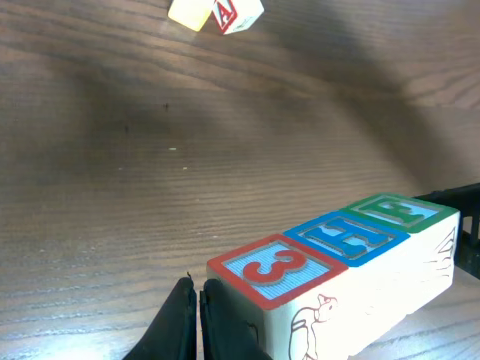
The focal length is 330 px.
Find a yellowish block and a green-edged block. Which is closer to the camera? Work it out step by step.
Yellowish block: at (195, 14), depth ~ 26.8 cm
Green-edged block: at (409, 214), depth ~ 11.6 cm
Depths: 11.6 < 26.8
Closer to the camera: green-edged block
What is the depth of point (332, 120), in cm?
33.3
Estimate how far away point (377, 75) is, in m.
0.38
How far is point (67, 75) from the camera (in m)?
0.23
